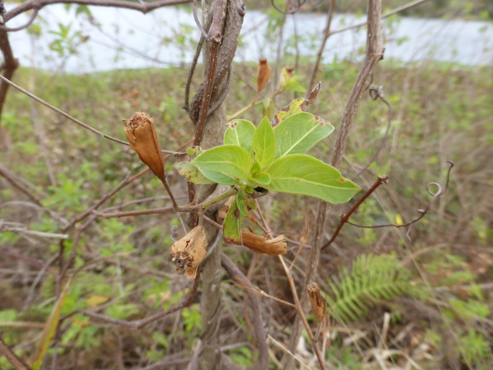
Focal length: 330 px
viewer distance to the brown dried pod at (145, 141) ... 10.6 cm
lens-to-dead twig at (146, 320) distance ... 15.9 cm
camera-to-reddish-brown twig at (355, 207) distance ... 15.1 cm
point (253, 241) ↔ the dead twig at (146, 320) distance ... 7.9 cm
deeper of the curled tendril at (419, 211) and point (291, 169) ... the curled tendril at (419, 211)
distance from camera to point (253, 241) ... 12.0 cm
